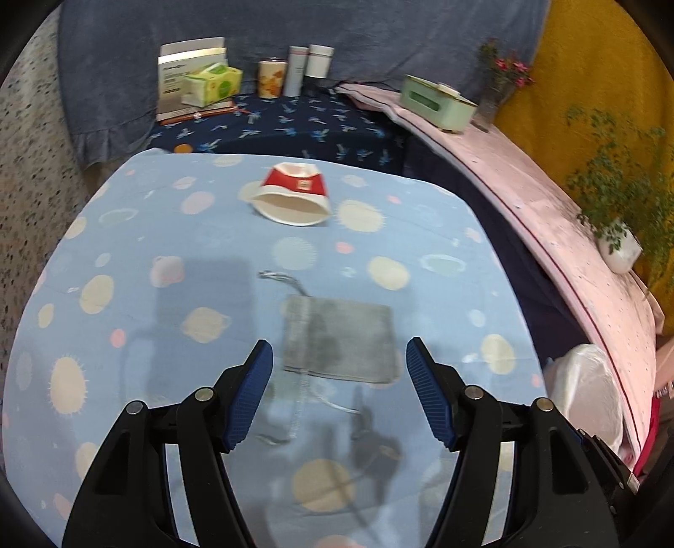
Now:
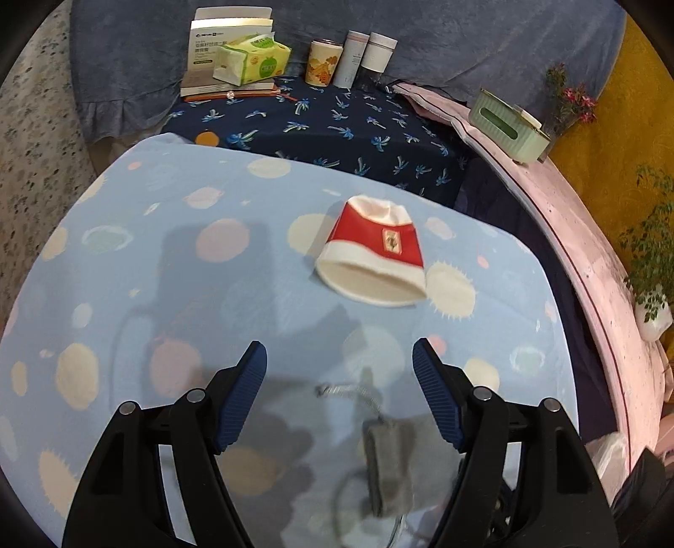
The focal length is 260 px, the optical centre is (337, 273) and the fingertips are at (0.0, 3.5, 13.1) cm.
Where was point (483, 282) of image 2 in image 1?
[393, 211]
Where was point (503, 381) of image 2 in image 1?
[413, 277]
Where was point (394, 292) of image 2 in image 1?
[308, 216]
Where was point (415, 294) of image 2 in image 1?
[320, 213]
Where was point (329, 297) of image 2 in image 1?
[264, 223]
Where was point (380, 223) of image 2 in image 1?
[296, 177]
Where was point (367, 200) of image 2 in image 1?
[288, 164]
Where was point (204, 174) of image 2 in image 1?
[182, 171]
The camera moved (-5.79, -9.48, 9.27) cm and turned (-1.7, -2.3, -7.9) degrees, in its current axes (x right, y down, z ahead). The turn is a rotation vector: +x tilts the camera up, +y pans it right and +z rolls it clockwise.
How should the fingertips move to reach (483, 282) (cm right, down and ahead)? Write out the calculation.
In image 1: (393, 211)
Lens distortion: too large to triangulate
Depth ≈ 25.6 cm
Right of the camera ≈ 16.2 cm
Down from the camera ≈ 1.0 cm
Offset = (right, down, depth) - fingertips = (16.2, 1.0, 25.6) - (0.0, 3.5, 13.1) = (16.2, -2.5, 12.5) cm
Between the fingers? no
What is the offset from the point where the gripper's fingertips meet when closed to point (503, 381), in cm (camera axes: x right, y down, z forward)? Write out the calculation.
In image 1: (413, 277)
Lens distortion: too large to triangulate
Depth ≈ 19.2 cm
Right of the camera ≈ 15.6 cm
Down from the camera ≈ 10.1 cm
Offset = (right, down, depth) - fingertips = (15.6, 10.1, 19.2) - (0.0, 3.5, 13.1) = (15.6, 6.6, 6.1) cm
Between the fingers? no
